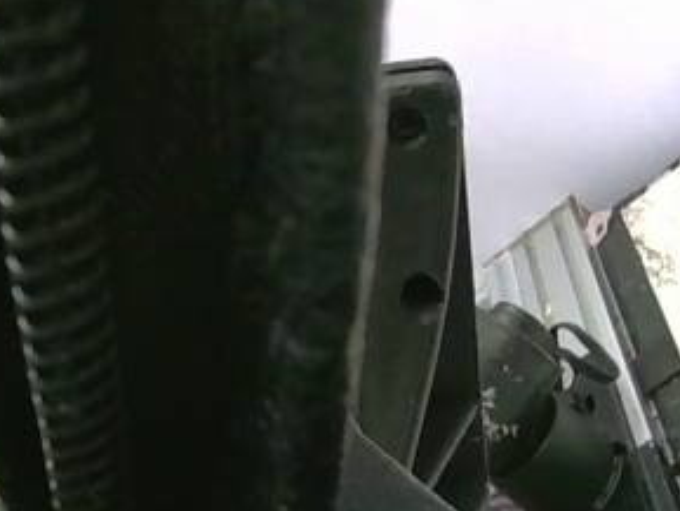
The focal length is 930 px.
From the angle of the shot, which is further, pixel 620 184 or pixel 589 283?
pixel 620 184

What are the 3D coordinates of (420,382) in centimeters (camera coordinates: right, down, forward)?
(1.5, 2.5, 18.1)

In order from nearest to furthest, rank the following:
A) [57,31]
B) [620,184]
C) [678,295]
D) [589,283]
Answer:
[57,31], [678,295], [589,283], [620,184]

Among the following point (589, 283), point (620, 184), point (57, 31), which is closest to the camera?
point (57, 31)

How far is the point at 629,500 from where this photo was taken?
20.13 inches

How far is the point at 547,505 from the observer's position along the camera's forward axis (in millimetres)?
518

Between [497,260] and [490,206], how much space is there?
0.161ft

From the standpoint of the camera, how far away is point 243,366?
6.3 centimetres

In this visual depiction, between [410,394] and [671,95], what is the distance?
59.8cm

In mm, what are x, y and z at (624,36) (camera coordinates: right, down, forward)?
(207, -160, 690)

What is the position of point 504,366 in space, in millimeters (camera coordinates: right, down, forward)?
(82, 56, 472)

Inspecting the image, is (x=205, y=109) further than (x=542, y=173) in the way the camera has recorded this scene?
No

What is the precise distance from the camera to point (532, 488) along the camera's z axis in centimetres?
51.1

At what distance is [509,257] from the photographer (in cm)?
78.4

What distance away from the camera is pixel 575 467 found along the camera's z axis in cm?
50.9

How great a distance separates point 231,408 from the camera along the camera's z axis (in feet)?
0.212

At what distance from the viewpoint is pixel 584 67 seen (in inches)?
27.73

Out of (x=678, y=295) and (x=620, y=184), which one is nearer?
(x=678, y=295)

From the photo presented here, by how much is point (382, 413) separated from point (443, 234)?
1.43 inches

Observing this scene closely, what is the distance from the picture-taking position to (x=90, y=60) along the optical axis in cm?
5.2
